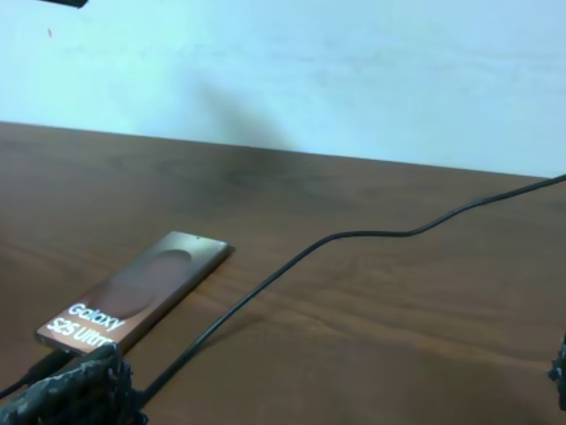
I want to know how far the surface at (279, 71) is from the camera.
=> 60.4 centimetres
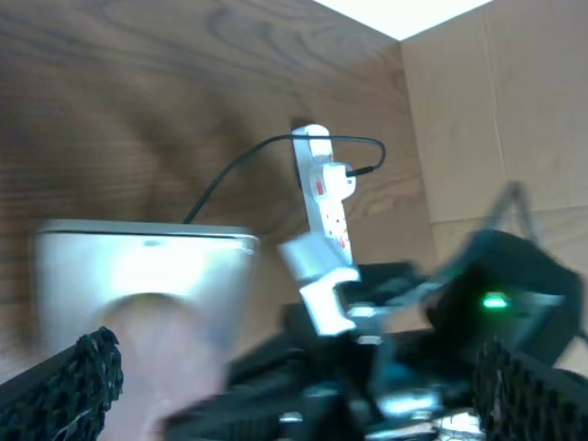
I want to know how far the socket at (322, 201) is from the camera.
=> 53.6 centimetres
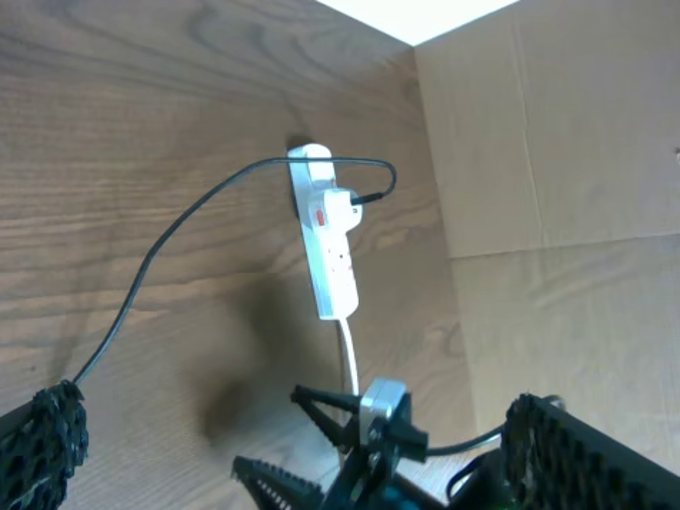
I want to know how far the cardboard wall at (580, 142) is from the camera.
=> 77.2 centimetres
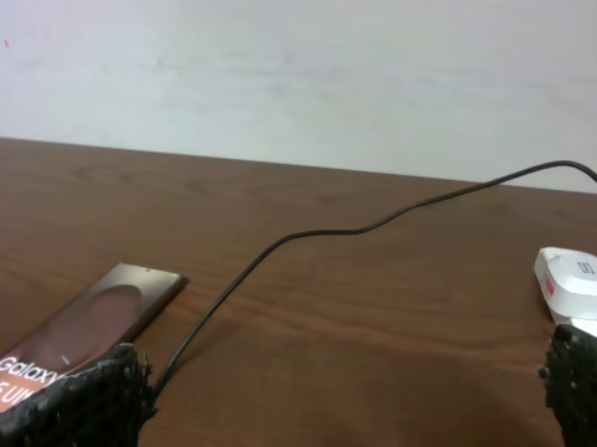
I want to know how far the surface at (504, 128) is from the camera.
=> 50.8 centimetres
